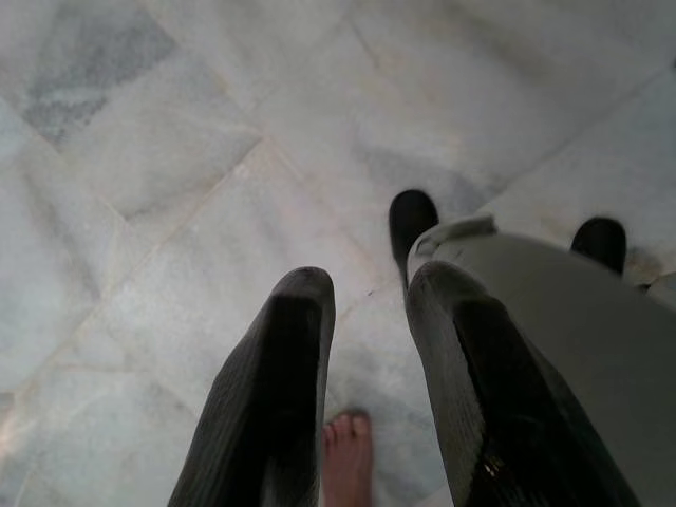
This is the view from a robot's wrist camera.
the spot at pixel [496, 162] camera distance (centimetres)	62
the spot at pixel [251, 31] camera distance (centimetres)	62
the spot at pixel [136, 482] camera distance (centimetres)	74
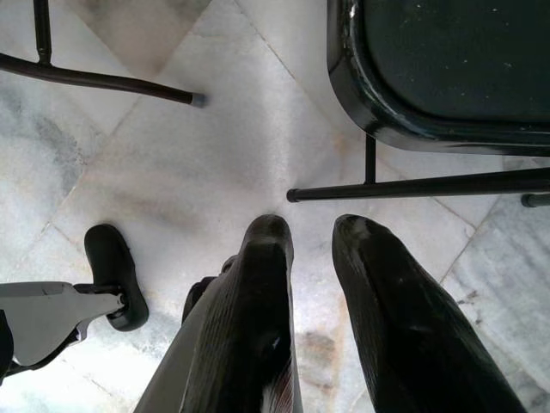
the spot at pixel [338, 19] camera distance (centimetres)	22
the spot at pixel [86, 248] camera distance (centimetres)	62
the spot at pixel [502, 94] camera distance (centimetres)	21
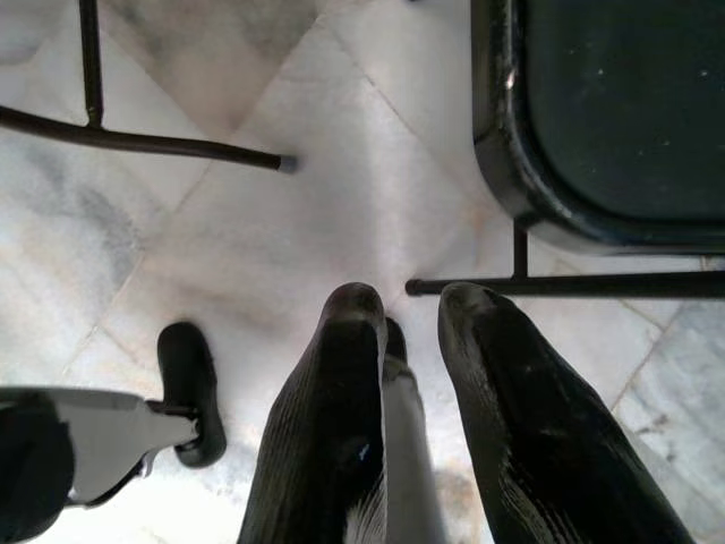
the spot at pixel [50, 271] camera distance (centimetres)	66
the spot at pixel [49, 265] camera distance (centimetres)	66
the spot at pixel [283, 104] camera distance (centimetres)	65
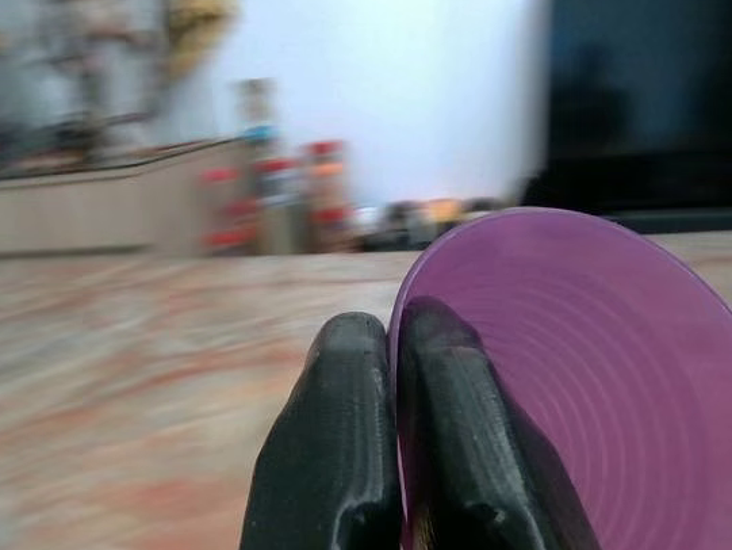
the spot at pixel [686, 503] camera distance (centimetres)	12
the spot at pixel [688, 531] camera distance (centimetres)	12
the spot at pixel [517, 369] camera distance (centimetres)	15
